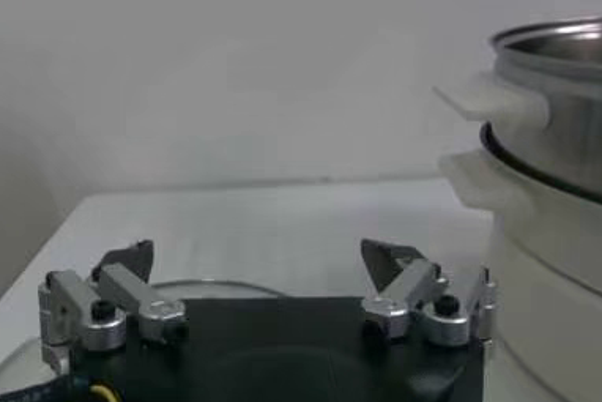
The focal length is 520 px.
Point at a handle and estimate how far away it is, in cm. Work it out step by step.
Pixel: (484, 98)
Opposite edges: (442, 87), (549, 113)
Span in the image = √((549 - 442)² + (113 - 87)²) = 110 px
Actual span ≈ 7.2 cm
Depth = focal length · actual span / span in the image = 520 · 7.2 / 110 = 34.0 cm
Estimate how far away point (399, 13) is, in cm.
64.0
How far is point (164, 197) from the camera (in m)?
0.70
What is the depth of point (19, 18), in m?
0.68
